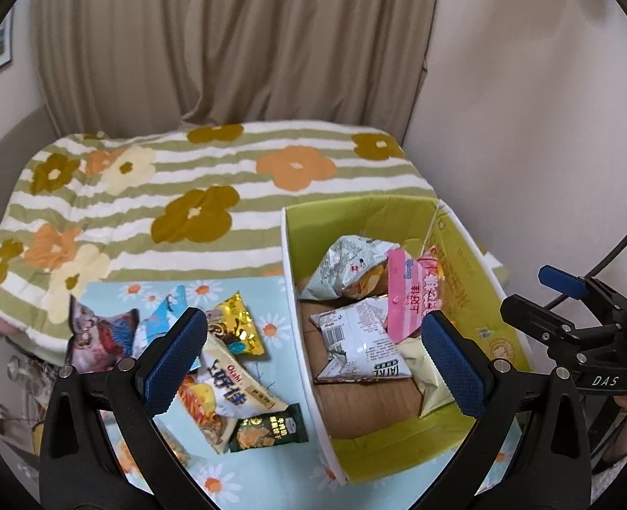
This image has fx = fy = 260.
- point 288,342 vs point 308,38 nearer camera: point 288,342
- point 146,386/point 362,362 farther from lens: point 362,362
- measured depth of point 391,155: 99.3 cm
- greater camera distance (point 413,97, point 301,197): point 413,97
- spatial distance point 391,155 to point 146,386: 111.1 cm
